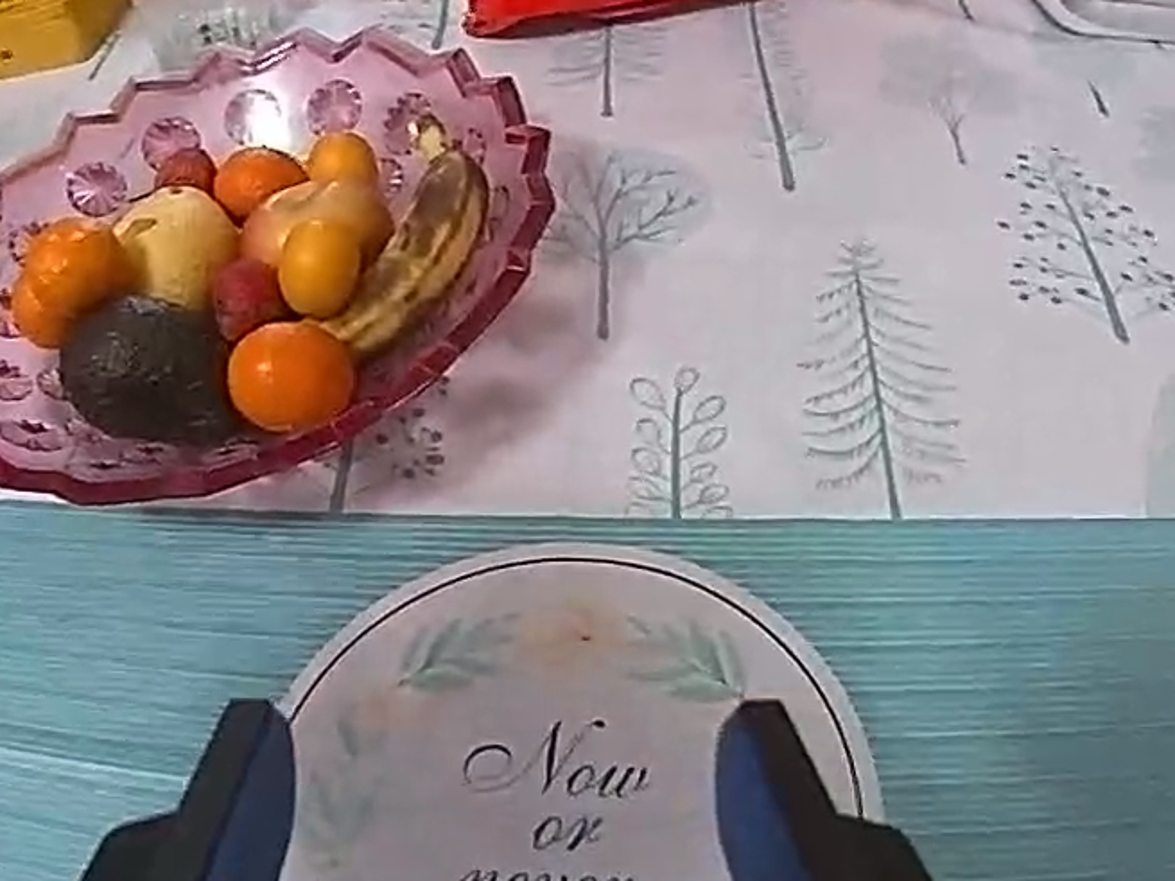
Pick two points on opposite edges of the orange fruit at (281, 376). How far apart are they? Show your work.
Physical size ≈ 4.6 cm
Edges: (226, 376), (354, 376)
Apparent size = 354 - 226 = 128 px
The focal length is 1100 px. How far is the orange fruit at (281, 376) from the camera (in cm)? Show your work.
Depth = focal length · physical size / apparent size = 1100 · 4.6 / 128 = 39.5 cm
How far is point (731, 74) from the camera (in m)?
0.553
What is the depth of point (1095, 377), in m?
0.400
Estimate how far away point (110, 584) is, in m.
0.408
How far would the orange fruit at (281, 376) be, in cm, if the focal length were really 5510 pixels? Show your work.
Depth = focal length · physical size / apparent size = 5510 · 4.6 / 128 = 198.0 cm
